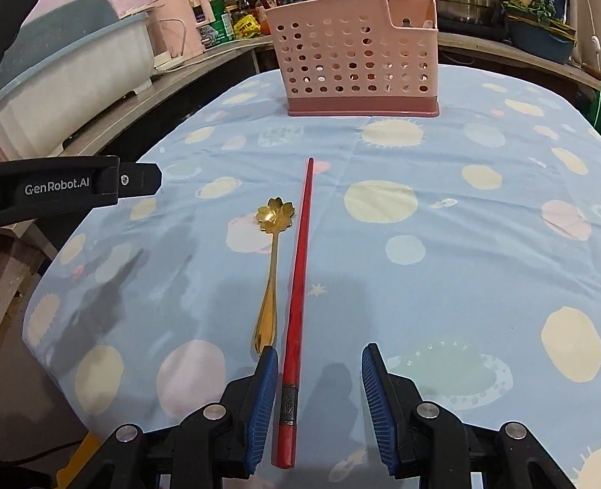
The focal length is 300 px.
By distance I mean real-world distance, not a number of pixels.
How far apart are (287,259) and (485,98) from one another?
370mm

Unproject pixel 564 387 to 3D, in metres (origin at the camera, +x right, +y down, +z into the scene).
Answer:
(0.133, 0.067, 0.093)

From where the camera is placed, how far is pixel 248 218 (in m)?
0.228

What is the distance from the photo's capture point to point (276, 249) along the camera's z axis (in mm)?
199

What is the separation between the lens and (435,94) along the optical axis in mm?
283

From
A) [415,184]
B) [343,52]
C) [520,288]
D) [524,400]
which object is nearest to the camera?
[524,400]

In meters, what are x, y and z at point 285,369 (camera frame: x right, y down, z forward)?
(-0.008, 0.060, 0.136)

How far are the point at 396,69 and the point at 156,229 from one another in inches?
11.39

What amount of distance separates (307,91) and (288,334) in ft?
0.964

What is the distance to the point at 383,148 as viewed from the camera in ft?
0.853

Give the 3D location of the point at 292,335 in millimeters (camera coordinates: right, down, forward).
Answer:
(-4, 47, 149)

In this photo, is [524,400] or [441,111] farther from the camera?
[441,111]

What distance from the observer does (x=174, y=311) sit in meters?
0.181

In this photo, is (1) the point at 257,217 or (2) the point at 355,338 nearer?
(2) the point at 355,338

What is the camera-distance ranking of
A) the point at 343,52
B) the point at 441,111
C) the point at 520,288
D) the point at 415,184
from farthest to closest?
the point at 441,111 → the point at 343,52 → the point at 415,184 → the point at 520,288

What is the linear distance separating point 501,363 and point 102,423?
0.771 feet

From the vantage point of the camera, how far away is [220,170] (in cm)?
29.3

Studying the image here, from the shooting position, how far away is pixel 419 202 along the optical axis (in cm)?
20.2

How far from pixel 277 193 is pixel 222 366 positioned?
144 millimetres

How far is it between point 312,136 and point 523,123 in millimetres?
259

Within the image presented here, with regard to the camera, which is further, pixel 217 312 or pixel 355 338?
pixel 217 312

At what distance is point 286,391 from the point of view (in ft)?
0.421

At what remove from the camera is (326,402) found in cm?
12.4
